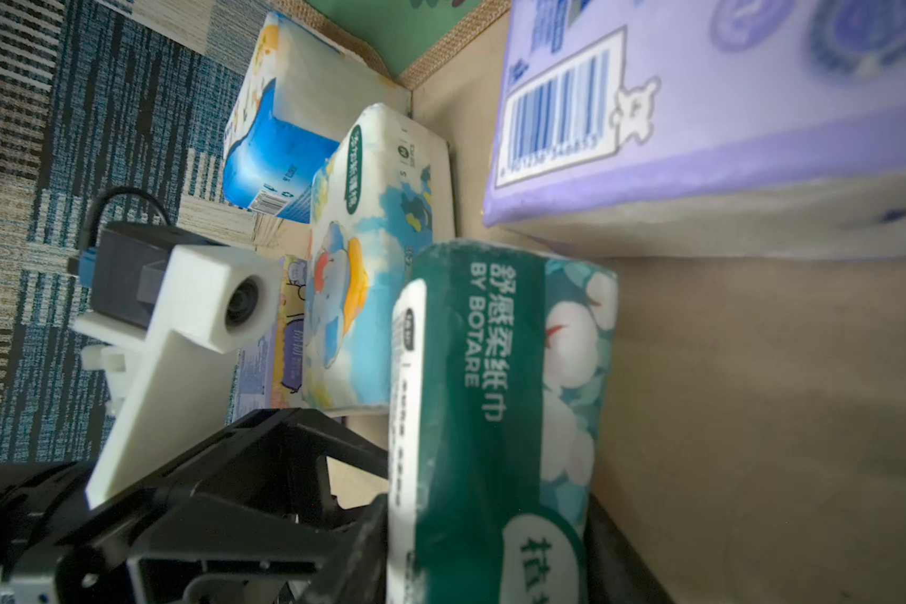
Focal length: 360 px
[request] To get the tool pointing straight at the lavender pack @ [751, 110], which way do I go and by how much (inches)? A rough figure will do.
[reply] Right by 2 in; up by 4 in
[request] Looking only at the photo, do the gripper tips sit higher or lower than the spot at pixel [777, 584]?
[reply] Higher
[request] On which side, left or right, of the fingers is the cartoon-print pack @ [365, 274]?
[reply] Left
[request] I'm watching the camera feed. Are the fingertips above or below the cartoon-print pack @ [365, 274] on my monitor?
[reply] Below
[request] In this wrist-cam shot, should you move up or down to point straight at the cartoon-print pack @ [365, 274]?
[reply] Up
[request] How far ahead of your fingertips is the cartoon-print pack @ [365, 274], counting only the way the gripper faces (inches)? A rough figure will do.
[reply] Roughly 4 in
